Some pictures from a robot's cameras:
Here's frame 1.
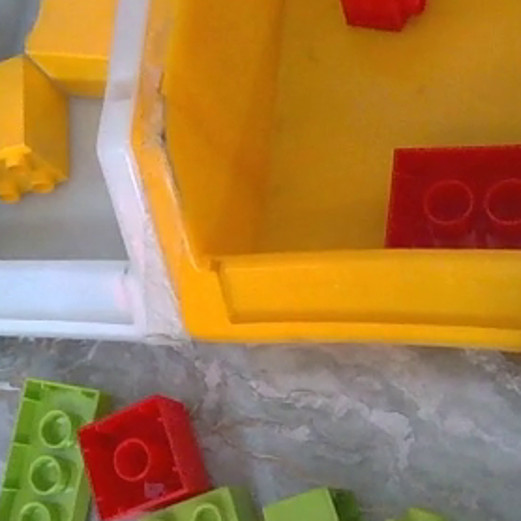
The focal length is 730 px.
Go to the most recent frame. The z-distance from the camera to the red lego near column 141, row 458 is 9.1 inches.
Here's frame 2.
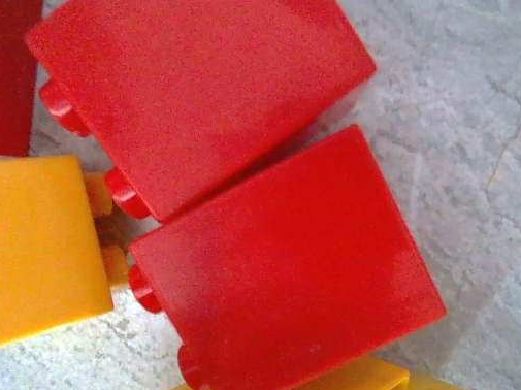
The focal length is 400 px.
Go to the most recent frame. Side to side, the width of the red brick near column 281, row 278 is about 1.5 inches.
